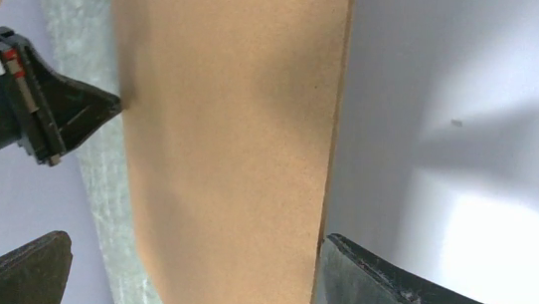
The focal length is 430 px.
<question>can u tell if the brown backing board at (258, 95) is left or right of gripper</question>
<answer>It's right for the brown backing board.</answer>
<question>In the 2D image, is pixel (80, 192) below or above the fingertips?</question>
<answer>In the 2D image, pixel (80, 192) is above the fingertips.</answer>
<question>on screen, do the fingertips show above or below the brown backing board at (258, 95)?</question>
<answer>The fingertips appear below the brown backing board at (258, 95) in the camera image.</answer>
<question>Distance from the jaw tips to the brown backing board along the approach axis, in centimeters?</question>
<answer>About 6.4 centimetres along the axis.</answer>
